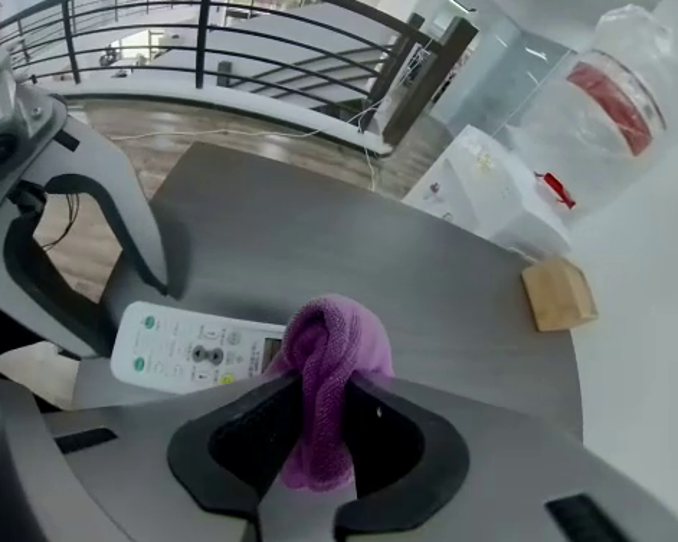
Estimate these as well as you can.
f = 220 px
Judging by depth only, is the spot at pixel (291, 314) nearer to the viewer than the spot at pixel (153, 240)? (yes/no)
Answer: No.
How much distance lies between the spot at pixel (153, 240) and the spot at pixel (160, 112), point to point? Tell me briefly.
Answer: ~210.2 cm
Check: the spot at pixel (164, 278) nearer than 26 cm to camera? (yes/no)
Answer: Yes.
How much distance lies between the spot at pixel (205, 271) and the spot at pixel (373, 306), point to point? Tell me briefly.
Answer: ~14.5 cm
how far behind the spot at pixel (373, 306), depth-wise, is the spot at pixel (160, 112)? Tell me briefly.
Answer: Roughly 96.9 cm.
